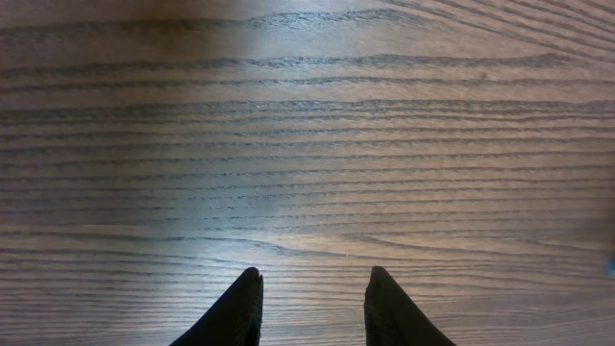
From where this photo was taken, how far away is the surface at (58, 259)? Give it in mm. Roughly 151 mm from the viewpoint.
How far away does the surface at (357, 195) sit from the point where this was shot? Give it in mm. About 175 mm.
Depth estimate for the surface at (281, 186), please. Give it in mm. 162 mm.
What depth does the camera see the surface at (103, 102) at? Give it in mm. I'd estimate 127 mm.
What distance is there between the surface at (357, 195) and the surface at (58, 259)? Give it in mm. 154 mm or so.
